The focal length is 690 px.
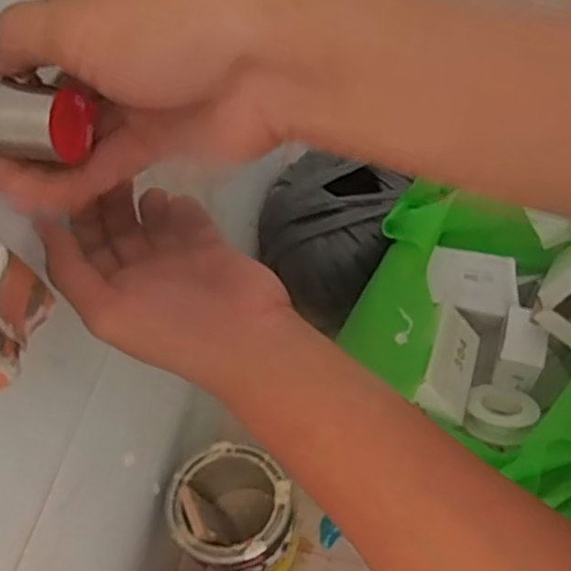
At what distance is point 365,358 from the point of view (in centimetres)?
57.6

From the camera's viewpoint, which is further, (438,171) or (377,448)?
(377,448)

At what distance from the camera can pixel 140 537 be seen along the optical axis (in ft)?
1.839

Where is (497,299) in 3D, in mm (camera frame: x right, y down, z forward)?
(207, 15, 662)

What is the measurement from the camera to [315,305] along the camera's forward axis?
76.4 cm

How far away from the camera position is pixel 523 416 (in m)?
0.595

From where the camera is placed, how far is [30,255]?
34.1 centimetres

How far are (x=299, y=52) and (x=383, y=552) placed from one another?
7.94 inches

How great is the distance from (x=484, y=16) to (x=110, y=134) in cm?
15.4

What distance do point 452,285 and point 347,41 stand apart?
45.9 cm

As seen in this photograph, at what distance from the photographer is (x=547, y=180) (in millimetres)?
249

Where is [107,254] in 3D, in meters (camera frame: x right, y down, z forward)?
(-0.101, -0.017, 0.395)

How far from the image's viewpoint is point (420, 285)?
1.980ft

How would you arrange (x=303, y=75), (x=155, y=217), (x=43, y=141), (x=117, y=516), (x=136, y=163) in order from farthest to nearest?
(x=117, y=516) > (x=155, y=217) > (x=136, y=163) > (x=43, y=141) > (x=303, y=75)

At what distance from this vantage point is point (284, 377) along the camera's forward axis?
324mm

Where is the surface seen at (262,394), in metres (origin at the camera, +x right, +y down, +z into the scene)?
(-0.011, 0.052, 0.324)

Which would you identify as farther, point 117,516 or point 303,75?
point 117,516

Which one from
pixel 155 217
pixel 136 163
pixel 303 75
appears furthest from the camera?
pixel 155 217

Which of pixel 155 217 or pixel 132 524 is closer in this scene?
pixel 155 217

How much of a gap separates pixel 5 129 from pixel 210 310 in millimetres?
120

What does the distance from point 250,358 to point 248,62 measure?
141mm

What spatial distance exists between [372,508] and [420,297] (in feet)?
1.073

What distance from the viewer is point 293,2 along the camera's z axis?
237 millimetres
